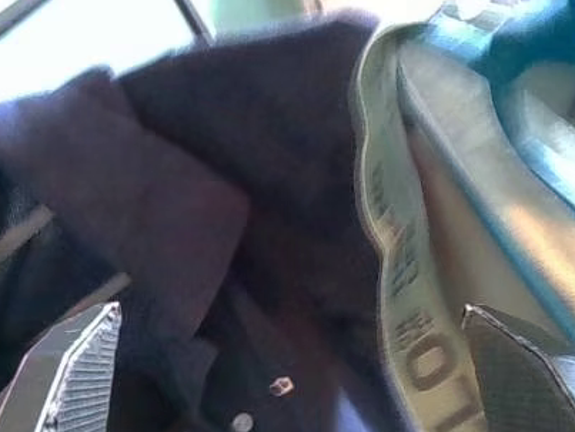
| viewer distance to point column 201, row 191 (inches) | 10.2 |
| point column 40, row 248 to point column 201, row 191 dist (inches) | 3.1 |
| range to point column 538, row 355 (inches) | 3.4 |
